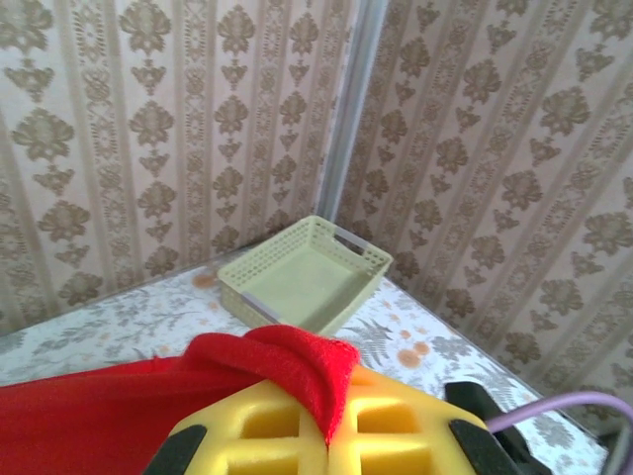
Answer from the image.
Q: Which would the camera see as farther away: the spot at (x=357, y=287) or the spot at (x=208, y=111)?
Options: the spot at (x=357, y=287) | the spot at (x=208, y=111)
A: the spot at (x=357, y=287)
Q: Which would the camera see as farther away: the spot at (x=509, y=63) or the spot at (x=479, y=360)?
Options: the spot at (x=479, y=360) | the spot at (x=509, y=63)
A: the spot at (x=479, y=360)
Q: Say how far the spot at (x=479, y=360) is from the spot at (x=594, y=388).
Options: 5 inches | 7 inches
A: 7 inches
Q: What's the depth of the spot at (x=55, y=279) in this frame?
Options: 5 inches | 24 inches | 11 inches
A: 24 inches
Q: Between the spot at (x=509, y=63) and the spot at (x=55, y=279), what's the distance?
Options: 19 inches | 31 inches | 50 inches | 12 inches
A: 31 inches
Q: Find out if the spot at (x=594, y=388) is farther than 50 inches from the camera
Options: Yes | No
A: No
